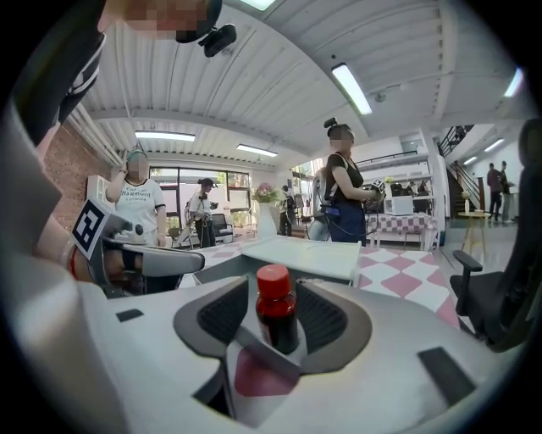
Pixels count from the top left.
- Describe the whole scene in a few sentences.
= A gripper holds a small dark bottle with a red lid close to the camera, with a pale tray-like container just behind it. Several people stand around a bright room with a white ceiling, strip lights and a pink and white checkered floor. There are large windows at the back and a black office chair on the right.
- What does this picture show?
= It shows a wide-angle view from a gripper holding a small red-topped bottle in a bright room where several people are standing.
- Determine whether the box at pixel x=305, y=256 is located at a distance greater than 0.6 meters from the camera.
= No
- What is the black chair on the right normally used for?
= It is normally used for sitting on, such as at a desk.
